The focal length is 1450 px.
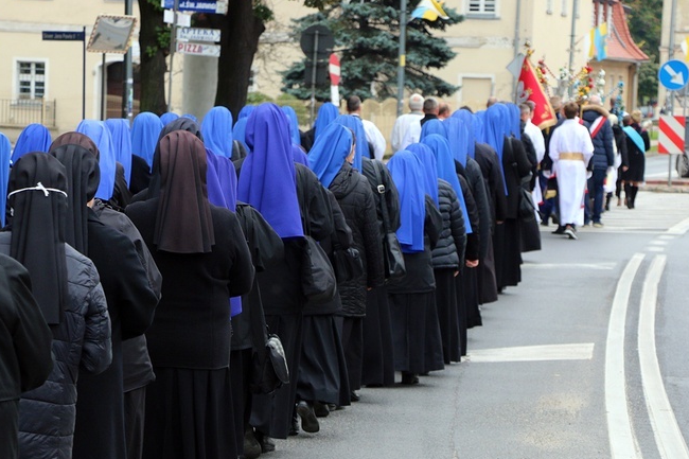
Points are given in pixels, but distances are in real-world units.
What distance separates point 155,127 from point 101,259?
508 cm

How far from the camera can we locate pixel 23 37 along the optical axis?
5156 centimetres

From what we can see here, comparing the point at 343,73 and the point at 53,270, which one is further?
the point at 343,73

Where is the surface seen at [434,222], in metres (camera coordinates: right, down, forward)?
(0.63, -0.05, 10.23)

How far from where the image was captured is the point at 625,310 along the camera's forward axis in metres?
14.5

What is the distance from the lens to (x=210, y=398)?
6.66 meters

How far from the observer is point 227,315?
6.69 m

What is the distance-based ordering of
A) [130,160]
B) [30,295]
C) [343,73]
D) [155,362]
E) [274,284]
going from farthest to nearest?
[343,73]
[130,160]
[274,284]
[155,362]
[30,295]

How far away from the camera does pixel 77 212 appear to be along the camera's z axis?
526cm

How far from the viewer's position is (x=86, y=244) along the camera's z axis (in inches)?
210

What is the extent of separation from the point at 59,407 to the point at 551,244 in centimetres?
1678

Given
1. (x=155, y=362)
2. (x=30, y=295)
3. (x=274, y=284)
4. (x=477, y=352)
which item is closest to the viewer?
(x=30, y=295)

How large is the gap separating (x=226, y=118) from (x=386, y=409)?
219 cm

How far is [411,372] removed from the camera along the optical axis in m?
10.5

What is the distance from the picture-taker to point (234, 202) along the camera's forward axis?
719cm

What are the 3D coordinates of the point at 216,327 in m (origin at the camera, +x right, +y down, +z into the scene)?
(-0.58, 0.45, 6.62)

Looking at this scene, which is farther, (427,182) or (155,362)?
(427,182)

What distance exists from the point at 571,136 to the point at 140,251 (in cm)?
1632

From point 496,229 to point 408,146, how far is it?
4.70m

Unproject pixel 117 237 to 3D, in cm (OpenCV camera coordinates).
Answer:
(-86, 3, 546)

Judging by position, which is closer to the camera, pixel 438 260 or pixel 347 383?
pixel 347 383

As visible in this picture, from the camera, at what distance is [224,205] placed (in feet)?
22.3

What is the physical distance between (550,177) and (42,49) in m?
33.3
